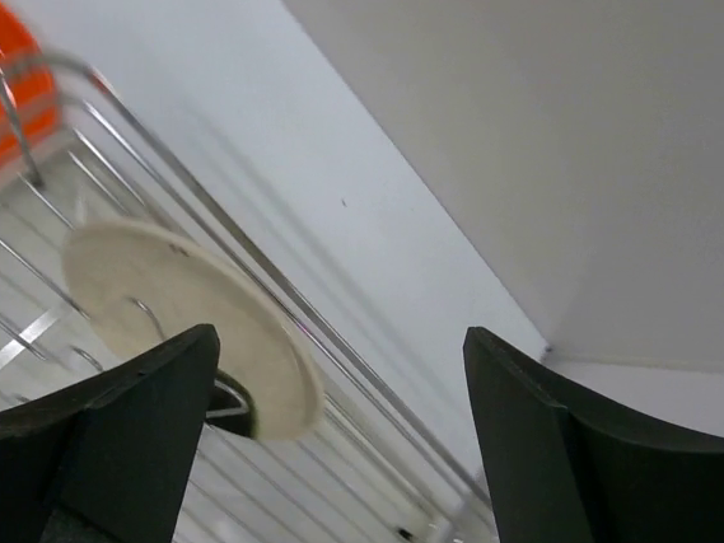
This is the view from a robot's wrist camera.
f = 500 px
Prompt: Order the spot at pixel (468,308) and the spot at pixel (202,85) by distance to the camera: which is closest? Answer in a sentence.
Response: The spot at pixel (202,85) is nearer the lens.

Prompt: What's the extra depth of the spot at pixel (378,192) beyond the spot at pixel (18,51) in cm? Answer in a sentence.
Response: It's 14.8 centimeters farther away.

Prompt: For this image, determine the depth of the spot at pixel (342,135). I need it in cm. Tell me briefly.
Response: Roughly 43.4 centimeters from the viewpoint.

